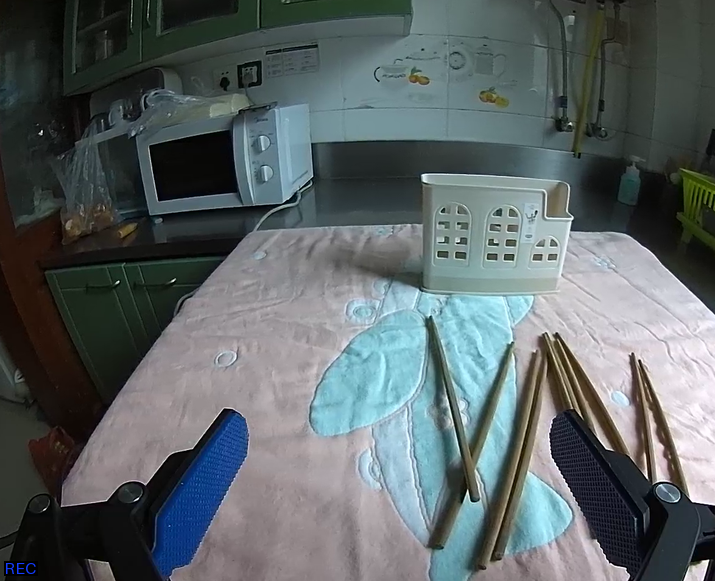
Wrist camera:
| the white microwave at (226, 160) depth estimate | 86.8 centimeters |
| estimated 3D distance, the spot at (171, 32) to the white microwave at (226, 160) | 42.8 centimeters |
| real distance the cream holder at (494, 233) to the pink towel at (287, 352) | 27.7 centimeters |
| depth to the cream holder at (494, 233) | 43.0 centimeters |
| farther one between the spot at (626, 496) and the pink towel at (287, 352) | the pink towel at (287, 352) |
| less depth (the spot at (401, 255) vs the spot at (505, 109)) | the spot at (401, 255) |
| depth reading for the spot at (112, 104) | 95.4 centimeters |
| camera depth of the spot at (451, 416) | 30.0 centimeters |
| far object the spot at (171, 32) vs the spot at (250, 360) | the spot at (171, 32) |
